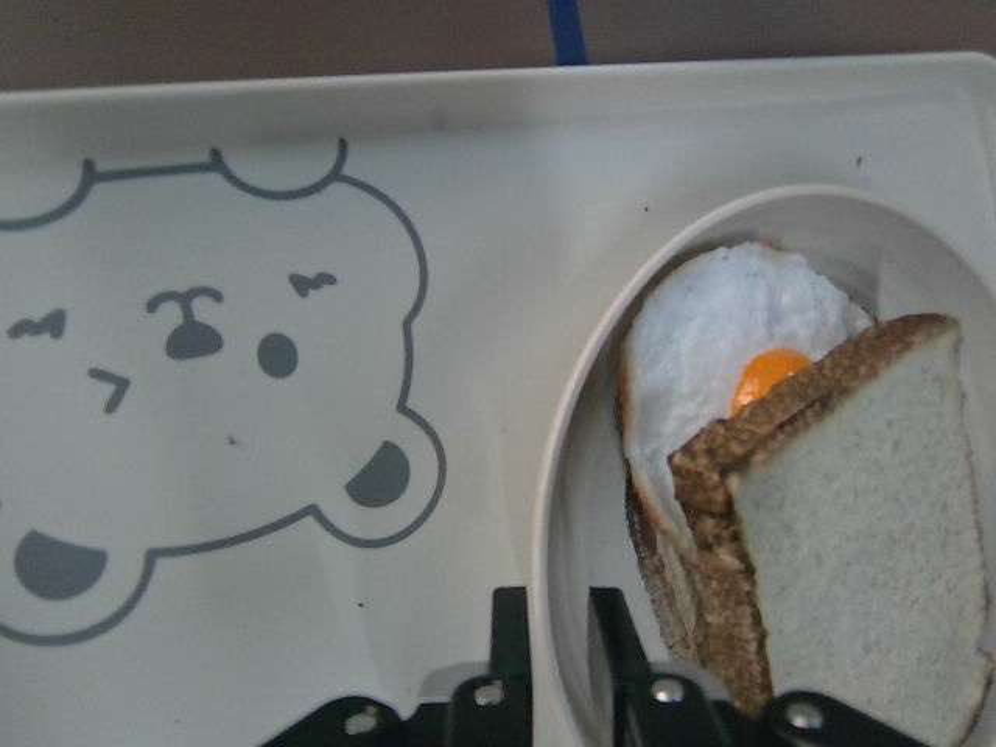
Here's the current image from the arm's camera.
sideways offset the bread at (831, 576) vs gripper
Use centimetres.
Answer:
7.0 centimetres to the right
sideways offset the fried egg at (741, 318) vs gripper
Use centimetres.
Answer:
5.1 centimetres to the right
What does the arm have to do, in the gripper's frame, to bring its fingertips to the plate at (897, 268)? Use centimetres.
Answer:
12.0 centimetres to the right / 8.4 centimetres up / 9.4 centimetres forward
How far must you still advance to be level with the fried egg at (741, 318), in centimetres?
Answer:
4.2 centimetres
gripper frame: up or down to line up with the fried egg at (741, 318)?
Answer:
Up
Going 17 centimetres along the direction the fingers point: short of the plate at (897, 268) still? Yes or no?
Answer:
No
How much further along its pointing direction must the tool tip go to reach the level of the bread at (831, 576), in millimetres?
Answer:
21 millimetres
